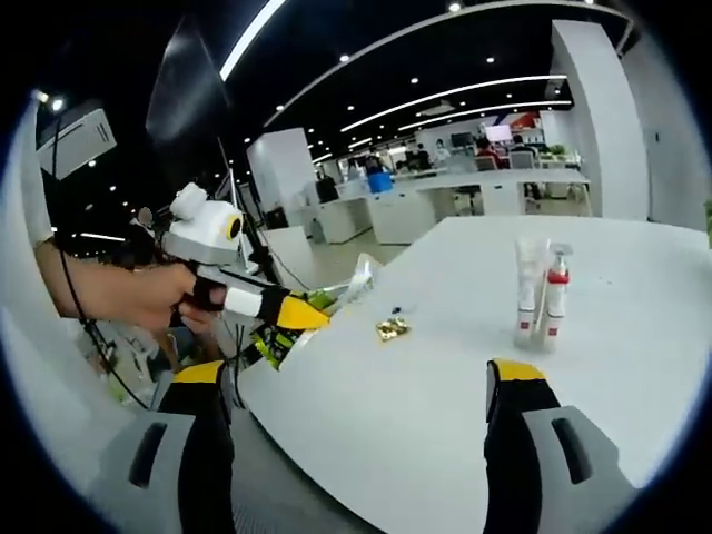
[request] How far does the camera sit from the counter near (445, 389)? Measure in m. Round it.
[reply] Approximately 0.30m.
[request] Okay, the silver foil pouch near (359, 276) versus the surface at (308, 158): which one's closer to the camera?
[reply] Should be the silver foil pouch near (359, 276).
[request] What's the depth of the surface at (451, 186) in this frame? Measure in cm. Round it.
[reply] About 231cm.
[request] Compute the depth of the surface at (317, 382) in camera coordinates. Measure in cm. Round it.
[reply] 39cm or so.
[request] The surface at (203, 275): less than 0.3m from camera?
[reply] Yes.
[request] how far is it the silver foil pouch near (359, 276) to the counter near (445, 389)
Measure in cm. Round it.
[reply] Roughly 25cm.
